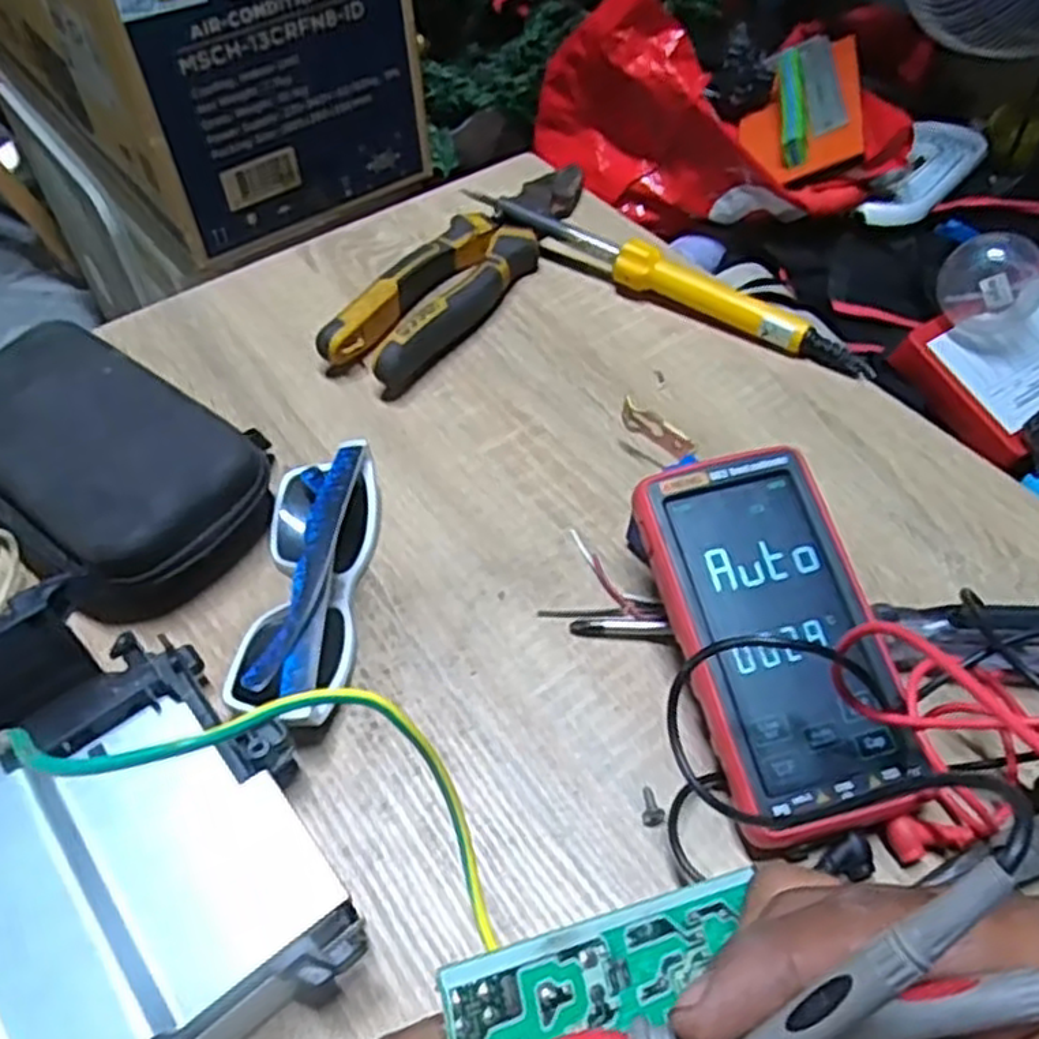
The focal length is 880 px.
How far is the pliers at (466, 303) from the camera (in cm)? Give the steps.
Edge pixels: (339, 374), (571, 166)
Actual size across the view ≈ 19.1 cm
Size in pixels = √((571 - 339)² + (374 - 166)²) = 312 px
Distance from the camera = focal length · actual size / size in pixels = 880 · 19.1 / 312 = 53.9 cm
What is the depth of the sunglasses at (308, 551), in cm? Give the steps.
Edge pixels: (356, 439), (286, 696)
Actual size across the view ≈ 11.7 cm
Size in pixels = √((356 - 286)² + (696 - 439)²) = 266 px
Distance from the camera = focal length · actual size / size in pixels = 880 · 11.7 / 266 = 38.7 cm
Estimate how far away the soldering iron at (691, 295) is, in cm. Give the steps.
Edge pixels: (470, 197), (845, 348)
Actual size across the view ≈ 23.9 cm
Size in pixels = √((845 - 470)² + (348 - 197)²) = 404 px
Distance from the camera = focal length · actual size / size in pixels = 880 · 23.9 / 404 = 52.1 cm
